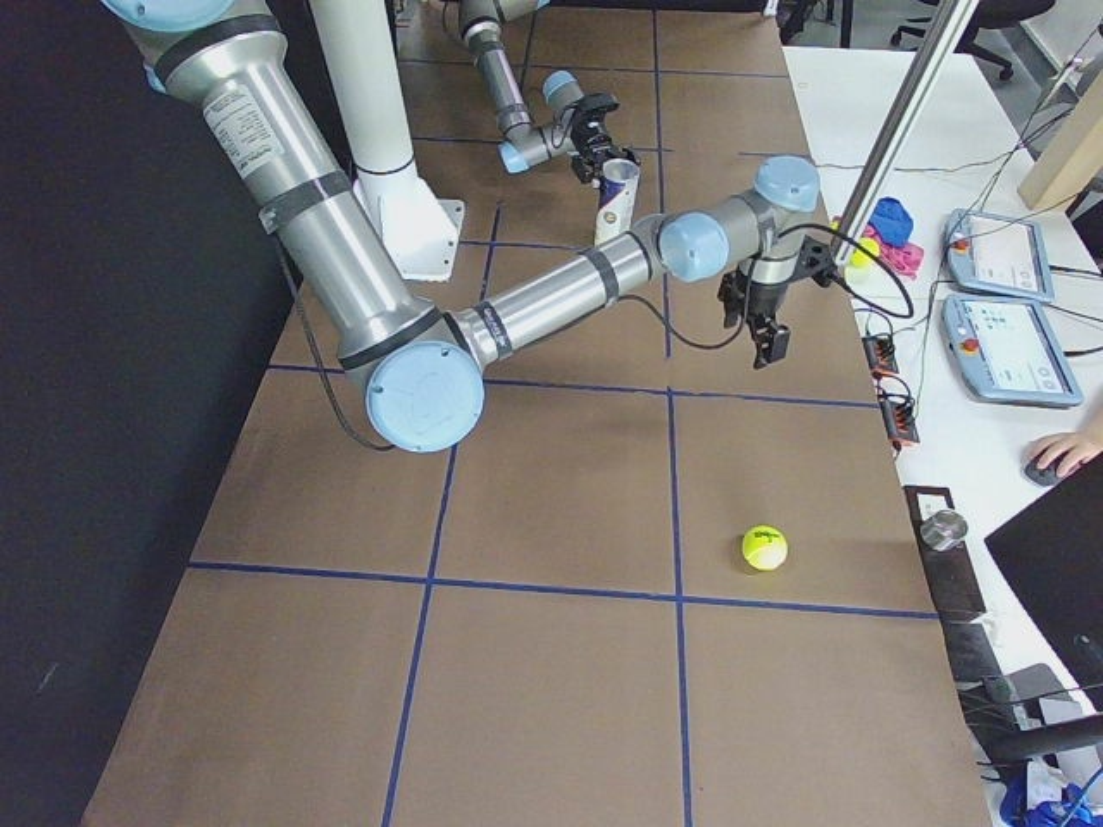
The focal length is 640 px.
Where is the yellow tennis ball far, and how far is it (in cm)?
(764, 547), 99.8 cm
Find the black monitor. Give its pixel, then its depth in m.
(1055, 552), 0.878 m
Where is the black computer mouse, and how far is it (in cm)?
(1048, 474), 121.8 cm
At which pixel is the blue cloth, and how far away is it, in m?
(890, 217), 1.666 m
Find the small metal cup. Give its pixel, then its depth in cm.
(940, 529), 108.0 cm
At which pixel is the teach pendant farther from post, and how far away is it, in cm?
(1007, 352), 141.9 cm
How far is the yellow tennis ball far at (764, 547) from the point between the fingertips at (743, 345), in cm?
31.9
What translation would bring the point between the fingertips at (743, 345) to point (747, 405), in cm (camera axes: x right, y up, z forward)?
7.0, -9.6, 20.8
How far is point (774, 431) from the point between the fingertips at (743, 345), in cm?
25.2
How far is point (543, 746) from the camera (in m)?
0.887
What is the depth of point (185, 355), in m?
1.136
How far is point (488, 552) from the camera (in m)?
1.051
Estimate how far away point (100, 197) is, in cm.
87.1
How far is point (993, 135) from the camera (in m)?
1.917
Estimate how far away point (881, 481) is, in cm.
112.4
